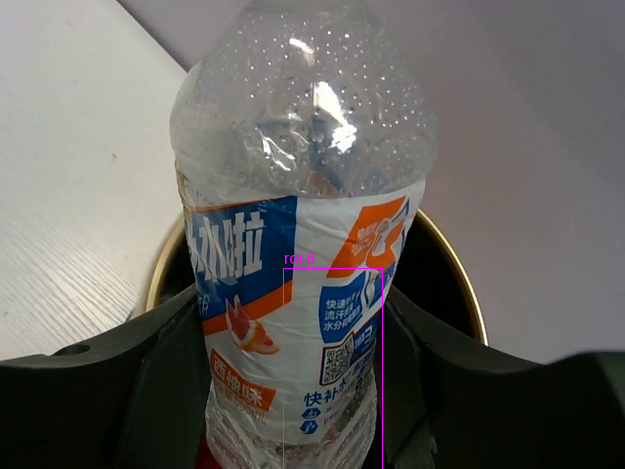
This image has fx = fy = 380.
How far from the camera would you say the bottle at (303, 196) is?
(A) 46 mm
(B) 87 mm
(B) 87 mm
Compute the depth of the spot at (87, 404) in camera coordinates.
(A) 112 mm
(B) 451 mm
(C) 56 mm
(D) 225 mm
(C) 56 mm
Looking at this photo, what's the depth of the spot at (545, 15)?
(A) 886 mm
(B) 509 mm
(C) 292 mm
(C) 292 mm
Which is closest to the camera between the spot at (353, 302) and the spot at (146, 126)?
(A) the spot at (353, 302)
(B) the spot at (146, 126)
(A) the spot at (353, 302)
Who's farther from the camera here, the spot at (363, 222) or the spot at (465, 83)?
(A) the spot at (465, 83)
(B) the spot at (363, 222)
(A) the spot at (465, 83)
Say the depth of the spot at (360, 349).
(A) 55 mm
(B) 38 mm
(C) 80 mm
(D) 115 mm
(D) 115 mm
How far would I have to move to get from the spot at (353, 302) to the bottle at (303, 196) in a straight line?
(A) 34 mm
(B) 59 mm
(A) 34 mm
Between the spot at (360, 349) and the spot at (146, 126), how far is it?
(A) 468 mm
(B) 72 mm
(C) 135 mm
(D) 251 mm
(A) 468 mm
